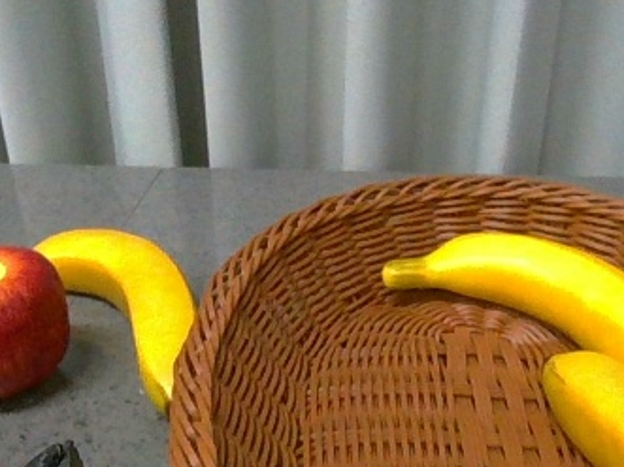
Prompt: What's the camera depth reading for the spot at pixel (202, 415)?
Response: Approximately 25.0cm.

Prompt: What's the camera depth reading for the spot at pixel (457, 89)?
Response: Approximately 63.7cm.

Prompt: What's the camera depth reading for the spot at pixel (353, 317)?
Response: Approximately 39.6cm.

